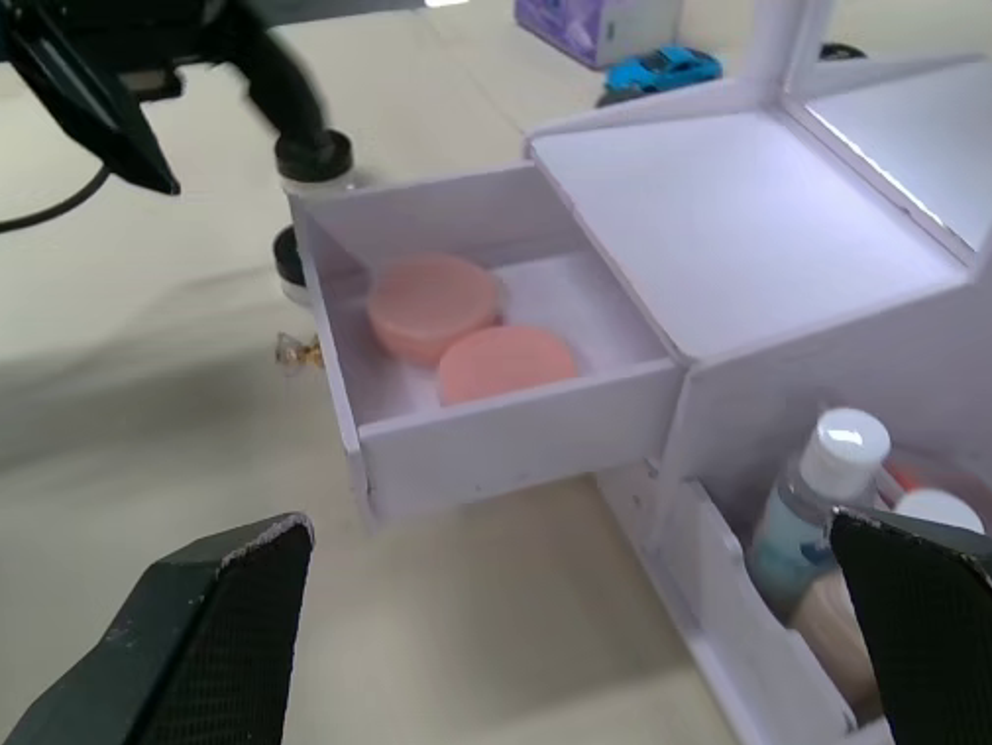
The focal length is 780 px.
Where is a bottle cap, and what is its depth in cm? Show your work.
Position in the image: (849, 443)
Edges: (824, 496), (865, 413)
Size in pixels = sqrt((865 - 824)^2 + (496 - 413)^2) = 93 px
Physical size ≈ 2.9 cm
Depth = focal length * physical size / size in pixels = 780 * 2.9 / 93 = 24.3 cm
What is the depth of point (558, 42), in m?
0.681
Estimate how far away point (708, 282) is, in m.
0.283
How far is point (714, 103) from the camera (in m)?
0.365
